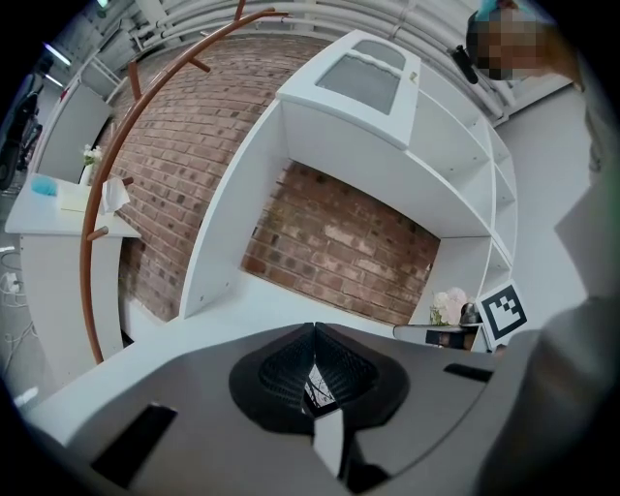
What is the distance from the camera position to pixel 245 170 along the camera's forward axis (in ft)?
0.868

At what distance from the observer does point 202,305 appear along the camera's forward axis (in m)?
0.299

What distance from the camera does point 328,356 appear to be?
89mm

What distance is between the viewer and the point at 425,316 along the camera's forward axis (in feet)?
1.477

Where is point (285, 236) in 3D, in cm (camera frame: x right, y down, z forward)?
(-10.6, -5.0, 55.1)

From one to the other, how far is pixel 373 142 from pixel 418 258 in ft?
1.827

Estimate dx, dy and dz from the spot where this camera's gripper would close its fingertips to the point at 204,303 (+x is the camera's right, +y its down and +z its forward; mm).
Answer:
(-278, 81, 196)

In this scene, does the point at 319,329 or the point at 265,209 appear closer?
the point at 319,329

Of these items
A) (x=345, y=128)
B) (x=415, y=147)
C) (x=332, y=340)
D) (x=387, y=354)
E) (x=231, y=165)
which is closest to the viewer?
(x=387, y=354)

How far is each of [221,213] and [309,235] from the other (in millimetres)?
346

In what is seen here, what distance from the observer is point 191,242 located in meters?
0.520

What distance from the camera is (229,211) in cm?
27.8

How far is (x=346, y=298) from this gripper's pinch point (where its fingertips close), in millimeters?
507

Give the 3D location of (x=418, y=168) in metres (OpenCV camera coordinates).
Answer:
(0.243, -0.190, 0.271)

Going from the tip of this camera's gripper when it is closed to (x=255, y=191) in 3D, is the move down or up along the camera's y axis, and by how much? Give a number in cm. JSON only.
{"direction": "up", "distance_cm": 20.6}

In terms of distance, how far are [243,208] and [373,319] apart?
65.5cm

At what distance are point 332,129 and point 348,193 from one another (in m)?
0.304

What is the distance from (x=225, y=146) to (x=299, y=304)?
0.734 meters

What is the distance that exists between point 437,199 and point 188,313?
2.230ft

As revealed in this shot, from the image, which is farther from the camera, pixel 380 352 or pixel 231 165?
pixel 231 165

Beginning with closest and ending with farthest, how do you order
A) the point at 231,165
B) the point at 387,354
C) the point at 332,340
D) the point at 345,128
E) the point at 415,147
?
the point at 387,354 → the point at 332,340 → the point at 231,165 → the point at 345,128 → the point at 415,147

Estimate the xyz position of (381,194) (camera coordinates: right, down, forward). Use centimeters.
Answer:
(23.5, -19.2, 46.1)

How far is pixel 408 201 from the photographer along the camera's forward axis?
418 millimetres

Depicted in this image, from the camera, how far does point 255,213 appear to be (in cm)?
42.1

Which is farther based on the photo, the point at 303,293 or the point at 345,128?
the point at 303,293

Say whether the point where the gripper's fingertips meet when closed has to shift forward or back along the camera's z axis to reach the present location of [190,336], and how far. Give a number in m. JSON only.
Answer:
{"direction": "forward", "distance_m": 0.096}

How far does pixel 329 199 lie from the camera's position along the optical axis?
558mm
